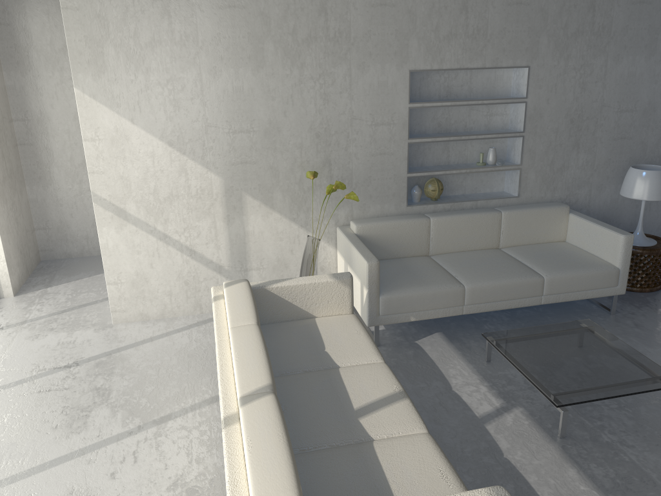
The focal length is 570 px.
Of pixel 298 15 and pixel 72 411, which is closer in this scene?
pixel 72 411

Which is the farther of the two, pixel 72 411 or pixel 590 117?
pixel 590 117

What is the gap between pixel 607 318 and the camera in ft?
13.1

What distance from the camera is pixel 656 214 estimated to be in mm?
4859

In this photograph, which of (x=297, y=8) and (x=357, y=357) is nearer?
(x=357, y=357)

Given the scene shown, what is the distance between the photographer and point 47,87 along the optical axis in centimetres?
500

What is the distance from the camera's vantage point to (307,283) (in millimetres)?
3216

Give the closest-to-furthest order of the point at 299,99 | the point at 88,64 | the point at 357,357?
the point at 357,357, the point at 88,64, the point at 299,99

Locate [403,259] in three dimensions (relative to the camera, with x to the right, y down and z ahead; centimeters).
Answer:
(52, 9, 412)

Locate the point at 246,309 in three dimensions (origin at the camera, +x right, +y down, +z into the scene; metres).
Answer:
(-0.40, 0.29, 2.73)

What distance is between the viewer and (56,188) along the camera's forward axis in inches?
208

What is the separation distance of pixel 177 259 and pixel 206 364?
886 millimetres

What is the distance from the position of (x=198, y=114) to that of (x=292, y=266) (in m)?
1.27

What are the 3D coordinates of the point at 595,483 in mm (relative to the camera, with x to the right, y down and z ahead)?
(1155, 1025, 2495)

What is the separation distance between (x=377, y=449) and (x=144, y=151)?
8.39 ft

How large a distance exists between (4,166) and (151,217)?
1.70m

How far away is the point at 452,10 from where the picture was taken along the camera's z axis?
395 centimetres

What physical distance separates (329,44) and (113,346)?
247 centimetres

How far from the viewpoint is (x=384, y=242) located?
13.5 ft

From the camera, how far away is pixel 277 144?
397 centimetres

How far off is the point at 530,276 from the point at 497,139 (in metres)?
1.30

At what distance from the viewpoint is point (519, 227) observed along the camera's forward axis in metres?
4.32

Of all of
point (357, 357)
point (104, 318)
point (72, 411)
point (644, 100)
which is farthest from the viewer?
point (644, 100)
